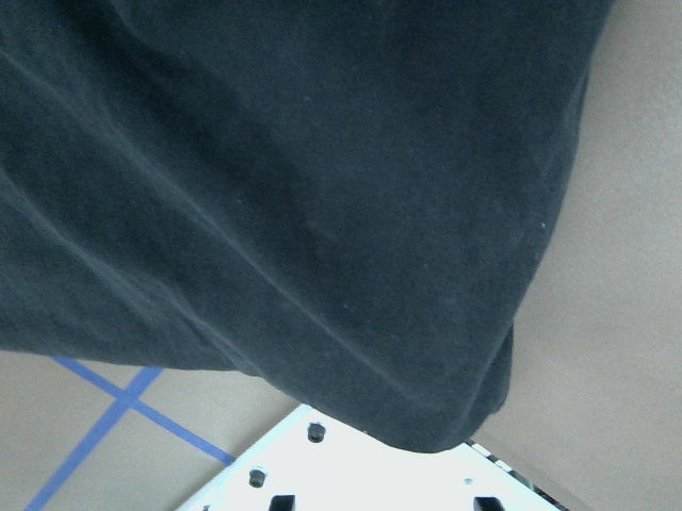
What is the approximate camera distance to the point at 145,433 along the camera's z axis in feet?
1.029

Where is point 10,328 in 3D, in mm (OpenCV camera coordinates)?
(-180, 40, 266)

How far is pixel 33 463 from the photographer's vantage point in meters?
0.345

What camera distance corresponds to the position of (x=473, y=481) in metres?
0.294

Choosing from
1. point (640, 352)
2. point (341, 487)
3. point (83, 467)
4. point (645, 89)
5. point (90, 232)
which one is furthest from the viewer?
point (83, 467)

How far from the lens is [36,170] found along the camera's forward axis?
21.2 centimetres

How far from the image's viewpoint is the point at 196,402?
29.4 cm

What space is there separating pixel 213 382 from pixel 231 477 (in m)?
0.081

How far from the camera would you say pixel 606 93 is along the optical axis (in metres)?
0.186

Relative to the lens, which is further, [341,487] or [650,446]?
[341,487]

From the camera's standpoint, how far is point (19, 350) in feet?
0.901

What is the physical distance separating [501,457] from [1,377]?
30.7 centimetres

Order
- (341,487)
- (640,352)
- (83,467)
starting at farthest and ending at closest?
(83,467)
(341,487)
(640,352)

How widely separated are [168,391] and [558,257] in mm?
226

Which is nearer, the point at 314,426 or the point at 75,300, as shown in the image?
the point at 75,300

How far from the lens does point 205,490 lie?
332mm

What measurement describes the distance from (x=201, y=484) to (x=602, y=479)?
0.826ft

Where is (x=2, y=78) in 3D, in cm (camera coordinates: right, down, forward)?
(-13.8, -7.1, 19.9)

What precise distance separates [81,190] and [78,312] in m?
0.073

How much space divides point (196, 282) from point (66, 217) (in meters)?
0.064

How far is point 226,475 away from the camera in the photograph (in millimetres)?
321

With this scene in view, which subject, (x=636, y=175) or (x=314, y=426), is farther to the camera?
(x=314, y=426)

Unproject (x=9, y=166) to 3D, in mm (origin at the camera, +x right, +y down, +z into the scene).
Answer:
(-143, -38, 211)
